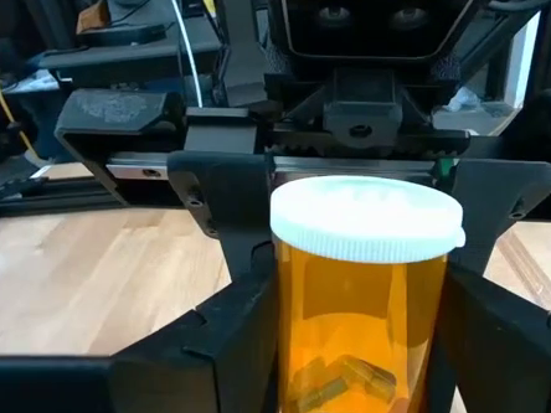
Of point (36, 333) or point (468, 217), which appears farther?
point (36, 333)

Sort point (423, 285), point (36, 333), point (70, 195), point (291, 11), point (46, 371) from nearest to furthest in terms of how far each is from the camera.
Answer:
point (46, 371)
point (423, 285)
point (291, 11)
point (36, 333)
point (70, 195)

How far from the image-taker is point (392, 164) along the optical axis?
0.134m

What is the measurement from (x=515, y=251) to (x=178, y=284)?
33.4 cm

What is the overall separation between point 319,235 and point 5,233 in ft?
1.885

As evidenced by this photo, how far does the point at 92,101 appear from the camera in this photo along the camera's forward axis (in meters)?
0.134

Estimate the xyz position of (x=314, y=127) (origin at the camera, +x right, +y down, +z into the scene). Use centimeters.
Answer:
(1.3, -2.7, 13.4)

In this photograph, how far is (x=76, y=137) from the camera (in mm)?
136

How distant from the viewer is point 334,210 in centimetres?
8.6

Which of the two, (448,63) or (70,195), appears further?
(70,195)

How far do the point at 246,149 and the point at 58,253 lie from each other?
432 mm

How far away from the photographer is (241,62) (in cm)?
45.1

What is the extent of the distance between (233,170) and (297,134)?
0.027 metres

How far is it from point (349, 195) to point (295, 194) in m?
0.013

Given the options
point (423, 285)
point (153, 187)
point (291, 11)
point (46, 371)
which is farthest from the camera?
point (153, 187)

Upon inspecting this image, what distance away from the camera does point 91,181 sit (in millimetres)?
595

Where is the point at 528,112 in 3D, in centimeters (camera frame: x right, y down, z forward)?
(8.2, -3.1, 12.3)

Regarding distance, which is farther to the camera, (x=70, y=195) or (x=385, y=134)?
(x=70, y=195)

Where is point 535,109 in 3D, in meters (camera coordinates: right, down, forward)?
(0.082, -0.031, 0.120)

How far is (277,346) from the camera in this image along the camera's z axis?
9.6 cm

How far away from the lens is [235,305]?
77mm

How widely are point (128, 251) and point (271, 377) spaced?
0.402 metres

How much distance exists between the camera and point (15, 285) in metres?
0.436
